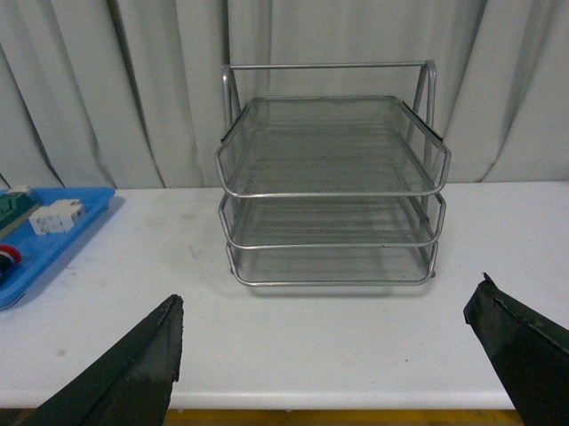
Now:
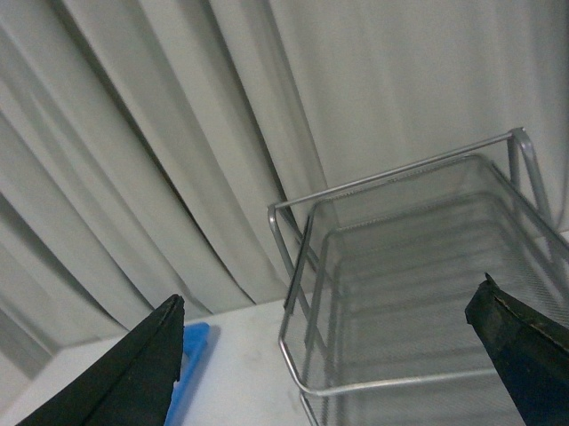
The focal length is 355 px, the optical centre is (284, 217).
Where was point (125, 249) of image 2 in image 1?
[40, 88]
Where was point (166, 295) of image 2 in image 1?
[72, 155]
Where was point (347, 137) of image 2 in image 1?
[300, 40]
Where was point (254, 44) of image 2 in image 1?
out of view
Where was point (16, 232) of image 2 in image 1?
out of view
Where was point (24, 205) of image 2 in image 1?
out of view
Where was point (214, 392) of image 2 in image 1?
[112, 240]
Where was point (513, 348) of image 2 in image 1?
on the gripper
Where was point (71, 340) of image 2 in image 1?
out of view
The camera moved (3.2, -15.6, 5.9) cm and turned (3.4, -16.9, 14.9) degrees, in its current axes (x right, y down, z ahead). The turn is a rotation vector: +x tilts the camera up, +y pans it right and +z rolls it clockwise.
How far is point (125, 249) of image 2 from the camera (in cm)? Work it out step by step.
Same point in image 1: (40, 88)
Lens distortion: small
With the camera's turn undone = (40, 88) rotated by (-3.4, 16.9, -14.9) degrees = (155, 172)
Parallax in y = 172 - 249 = -77 px
Pixels from centre = 172 - 217 = -45 px
Depth = (focal length * move down - pixels from centre * move ahead) / parallax = (355 * (-15.6) - (-45) * 5.9) / (-77) = (-5538 - (-265.5)) / (-77) = -5272.5 / (-77) = 68.5 cm
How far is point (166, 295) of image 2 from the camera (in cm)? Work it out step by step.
Same point in image 1: (72, 155)
Lens distortion: small
With the camera's turn undone = (72, 155) rotated by (-3.4, 16.9, -14.9) degrees = (191, 219)
Parallax in y = 219 - 295 = -76 px
Pixels from centre = 219 - 217 = 2 px
Depth = (focal length * move down - pixels from centre * move ahead) / parallax = (355 * (-15.6) - 2 * 5.9) / (-76) = (-5538 - 11.8) / (-76) = -5549.8 / (-76) = 73.0 cm
